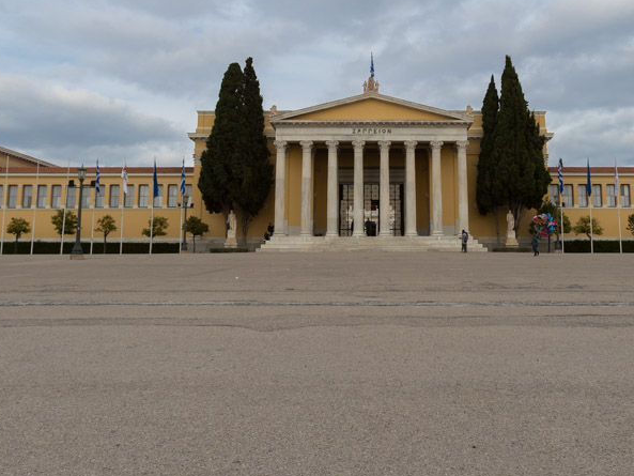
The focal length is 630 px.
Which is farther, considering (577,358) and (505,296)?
(505,296)

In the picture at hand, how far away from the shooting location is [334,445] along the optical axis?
10.9 ft

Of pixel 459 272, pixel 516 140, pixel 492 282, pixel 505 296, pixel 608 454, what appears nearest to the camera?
pixel 608 454

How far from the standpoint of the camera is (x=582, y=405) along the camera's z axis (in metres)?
3.88

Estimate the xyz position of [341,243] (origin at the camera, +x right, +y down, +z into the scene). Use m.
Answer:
(1.68, 0.31, 40.41)

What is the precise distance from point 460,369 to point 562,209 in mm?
46577

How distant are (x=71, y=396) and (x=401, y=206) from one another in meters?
45.6

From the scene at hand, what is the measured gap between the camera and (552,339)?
6187mm

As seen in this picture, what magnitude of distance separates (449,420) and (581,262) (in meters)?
22.6

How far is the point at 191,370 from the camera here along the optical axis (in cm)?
514

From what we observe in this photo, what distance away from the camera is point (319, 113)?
44544 millimetres

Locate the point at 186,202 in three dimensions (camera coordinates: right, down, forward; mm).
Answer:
(-9485, -2679, 47432)

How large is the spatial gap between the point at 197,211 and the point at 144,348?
45.4 meters

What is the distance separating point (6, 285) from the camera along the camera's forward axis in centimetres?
1387

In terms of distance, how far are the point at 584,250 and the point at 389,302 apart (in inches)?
1551

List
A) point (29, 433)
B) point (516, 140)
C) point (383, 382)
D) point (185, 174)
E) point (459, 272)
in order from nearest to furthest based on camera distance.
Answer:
point (29, 433), point (383, 382), point (459, 272), point (516, 140), point (185, 174)

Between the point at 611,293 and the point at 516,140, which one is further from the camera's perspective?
the point at 516,140

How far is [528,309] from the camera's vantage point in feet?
28.2

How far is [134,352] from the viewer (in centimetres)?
592

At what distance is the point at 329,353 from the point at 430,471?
2821mm

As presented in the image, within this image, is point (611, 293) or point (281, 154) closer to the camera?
point (611, 293)

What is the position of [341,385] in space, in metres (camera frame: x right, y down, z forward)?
(0.19, 1.04, 4.53)

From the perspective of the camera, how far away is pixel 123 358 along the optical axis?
5636 millimetres
